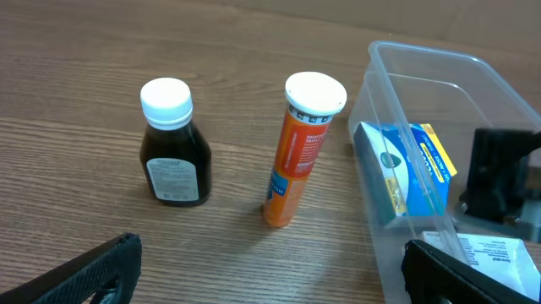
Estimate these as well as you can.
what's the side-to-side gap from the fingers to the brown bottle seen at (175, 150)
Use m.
left: 0.064
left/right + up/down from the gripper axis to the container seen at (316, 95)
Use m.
right: 0.024 and up: 0.036
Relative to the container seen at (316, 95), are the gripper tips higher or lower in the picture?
lower
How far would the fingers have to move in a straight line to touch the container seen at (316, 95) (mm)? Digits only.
83
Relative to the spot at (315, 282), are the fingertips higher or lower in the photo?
higher
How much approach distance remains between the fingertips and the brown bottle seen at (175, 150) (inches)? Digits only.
3.8
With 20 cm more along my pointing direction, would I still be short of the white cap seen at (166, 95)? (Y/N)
N
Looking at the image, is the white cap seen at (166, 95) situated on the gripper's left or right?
left
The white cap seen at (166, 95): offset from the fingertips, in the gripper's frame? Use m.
left: 0.063, up: 0.030 and forward: 0.093
